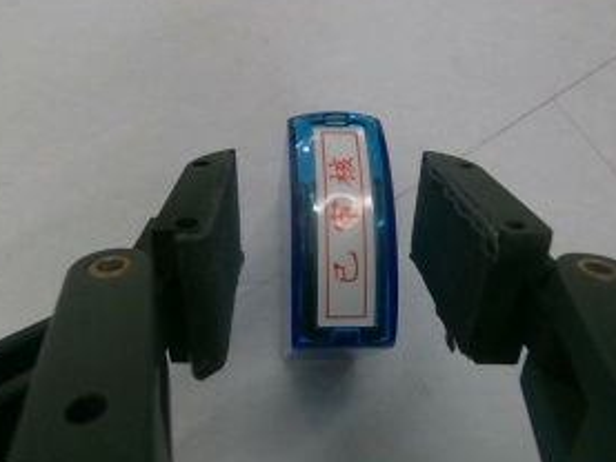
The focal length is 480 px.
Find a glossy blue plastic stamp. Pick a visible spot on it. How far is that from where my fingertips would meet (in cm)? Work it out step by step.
Where the fingertips would meet: at (317, 214), depth ≈ 10.8 cm
Glossy blue plastic stamp: at (343, 234), depth ≈ 8.6 cm
Forward = object depth - fingertip depth = 8.6 - 10.8 = -2.2 cm
Right of the fingertips ≈ 0.4 cm
Down from the fingertips ≈ 0.4 cm
Total distance = √(forward² + right² + down²) = √((-2.2)² + 0.4² + 0.4²) = 2.3 cm
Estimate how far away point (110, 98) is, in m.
0.154
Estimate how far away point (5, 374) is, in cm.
7.3
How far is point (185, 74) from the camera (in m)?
0.157
